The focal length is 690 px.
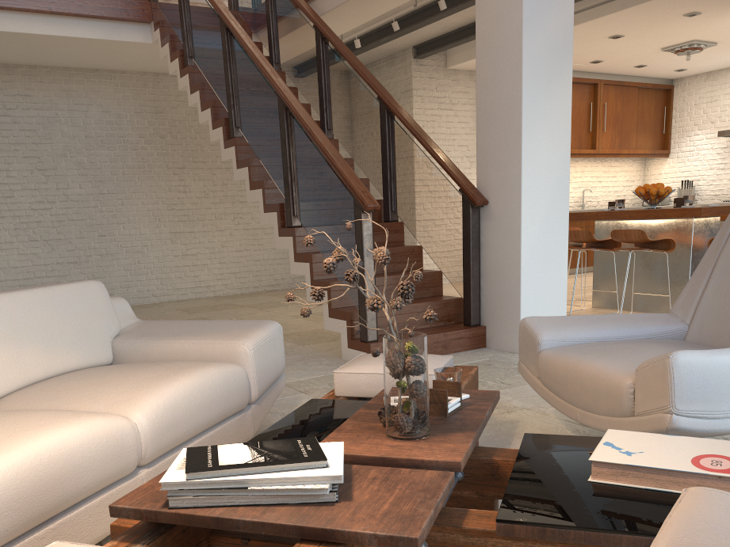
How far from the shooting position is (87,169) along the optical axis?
879 centimetres

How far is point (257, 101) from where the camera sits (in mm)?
5775

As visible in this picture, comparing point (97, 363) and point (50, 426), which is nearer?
point (50, 426)

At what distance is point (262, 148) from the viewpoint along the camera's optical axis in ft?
19.0

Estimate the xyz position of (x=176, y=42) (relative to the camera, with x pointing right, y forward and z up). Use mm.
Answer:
(-1876, 7332, 2259)

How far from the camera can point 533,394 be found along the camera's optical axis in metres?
3.67

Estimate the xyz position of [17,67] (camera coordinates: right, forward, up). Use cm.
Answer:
(-398, 838, 232)

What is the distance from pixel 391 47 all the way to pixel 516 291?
5.53 m

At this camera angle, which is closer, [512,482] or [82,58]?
[512,482]

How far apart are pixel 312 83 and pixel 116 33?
2.31 metres

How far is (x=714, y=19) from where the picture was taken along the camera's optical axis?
7.88 metres

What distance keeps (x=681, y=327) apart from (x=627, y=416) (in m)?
0.81

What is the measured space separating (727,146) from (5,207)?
9.92 m

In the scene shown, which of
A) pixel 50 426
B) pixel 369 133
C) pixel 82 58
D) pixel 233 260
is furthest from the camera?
pixel 233 260

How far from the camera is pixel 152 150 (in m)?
9.20

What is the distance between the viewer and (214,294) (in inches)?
381

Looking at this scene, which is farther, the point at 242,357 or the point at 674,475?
the point at 242,357

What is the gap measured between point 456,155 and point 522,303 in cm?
539

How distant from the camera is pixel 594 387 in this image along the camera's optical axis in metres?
2.39

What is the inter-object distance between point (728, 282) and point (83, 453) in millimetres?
2439

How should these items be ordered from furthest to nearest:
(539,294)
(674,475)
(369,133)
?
(369,133), (539,294), (674,475)

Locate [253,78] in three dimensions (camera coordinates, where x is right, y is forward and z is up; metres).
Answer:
(-0.89, 5.81, 1.52)

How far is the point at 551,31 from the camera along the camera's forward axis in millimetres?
4734
